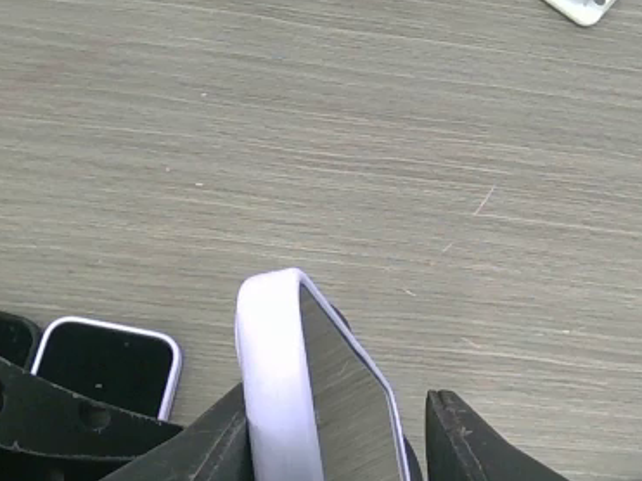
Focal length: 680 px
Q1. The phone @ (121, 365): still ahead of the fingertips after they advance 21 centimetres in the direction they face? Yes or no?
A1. no

